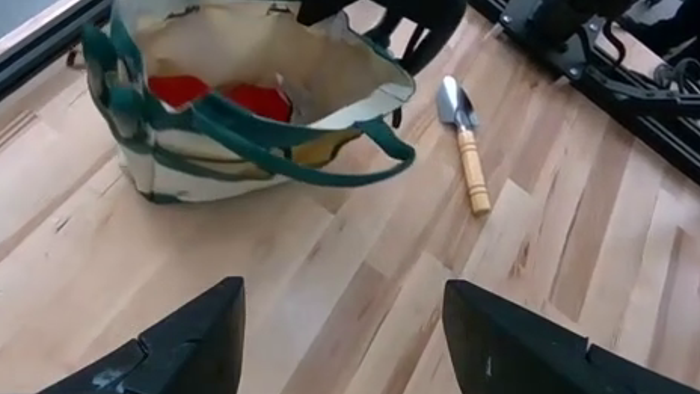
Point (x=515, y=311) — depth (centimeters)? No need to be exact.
Approximately 9cm.

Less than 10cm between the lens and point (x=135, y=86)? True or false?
False.

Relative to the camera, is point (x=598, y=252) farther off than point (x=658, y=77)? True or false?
False.

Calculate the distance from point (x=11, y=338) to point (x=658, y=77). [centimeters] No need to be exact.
Approximately 84cm.

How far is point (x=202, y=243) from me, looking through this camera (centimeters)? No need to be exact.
Approximately 39cm.

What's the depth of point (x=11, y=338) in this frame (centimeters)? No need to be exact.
Approximately 31cm.

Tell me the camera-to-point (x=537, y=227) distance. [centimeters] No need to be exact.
Approximately 55cm.

